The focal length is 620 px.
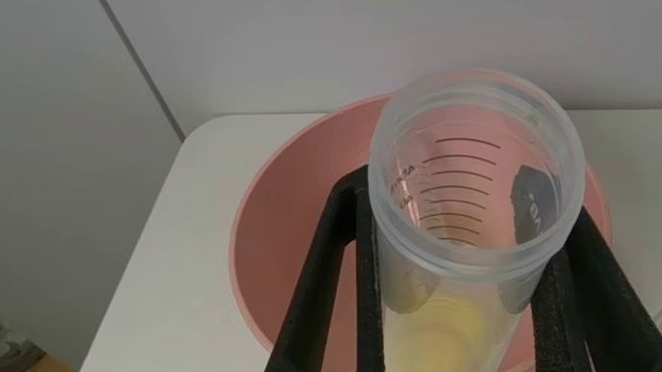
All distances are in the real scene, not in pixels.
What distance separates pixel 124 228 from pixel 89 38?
0.224 meters

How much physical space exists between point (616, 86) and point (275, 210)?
8.25 inches

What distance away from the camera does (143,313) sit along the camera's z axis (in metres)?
0.341

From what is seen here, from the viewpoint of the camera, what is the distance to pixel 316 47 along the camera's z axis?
0.364 metres

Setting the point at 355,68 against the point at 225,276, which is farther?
the point at 355,68

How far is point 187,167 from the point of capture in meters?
0.403

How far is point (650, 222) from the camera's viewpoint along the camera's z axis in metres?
0.303

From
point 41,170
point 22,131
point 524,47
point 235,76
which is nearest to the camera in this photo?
point 524,47

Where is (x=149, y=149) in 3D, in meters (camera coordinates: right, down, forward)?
(-0.130, -0.026, 0.468)

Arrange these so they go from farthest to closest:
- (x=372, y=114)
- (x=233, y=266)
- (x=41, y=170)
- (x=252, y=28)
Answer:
(x=41, y=170)
(x=252, y=28)
(x=372, y=114)
(x=233, y=266)

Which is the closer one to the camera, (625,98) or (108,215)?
(625,98)

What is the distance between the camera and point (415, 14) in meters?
0.333

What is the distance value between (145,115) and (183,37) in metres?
0.083

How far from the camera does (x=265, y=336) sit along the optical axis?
0.740ft

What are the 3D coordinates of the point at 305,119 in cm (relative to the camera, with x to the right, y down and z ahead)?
(-1.5, -4.2, 40.5)

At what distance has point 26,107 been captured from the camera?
45.0cm

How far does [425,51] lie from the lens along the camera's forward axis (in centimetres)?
35.2

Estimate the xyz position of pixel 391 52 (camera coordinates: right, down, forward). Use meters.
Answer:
(0.035, -0.076, 0.356)

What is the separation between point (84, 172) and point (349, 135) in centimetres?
28.9

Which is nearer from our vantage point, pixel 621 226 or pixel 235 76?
pixel 621 226

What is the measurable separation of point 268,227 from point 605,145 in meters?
0.197

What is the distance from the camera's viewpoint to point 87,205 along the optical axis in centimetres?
54.7

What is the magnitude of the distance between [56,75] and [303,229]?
0.221 m
